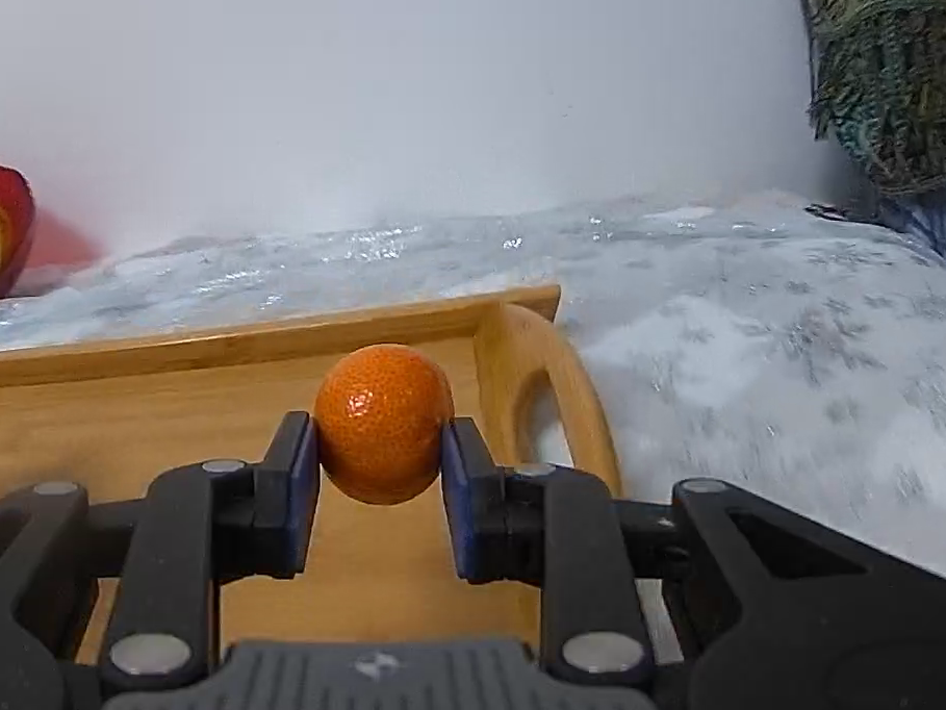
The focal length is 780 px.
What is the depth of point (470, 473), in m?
0.106
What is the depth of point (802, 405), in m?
0.276
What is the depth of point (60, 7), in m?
0.665
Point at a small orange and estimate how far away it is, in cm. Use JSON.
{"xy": [386, 400], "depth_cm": 12.8}
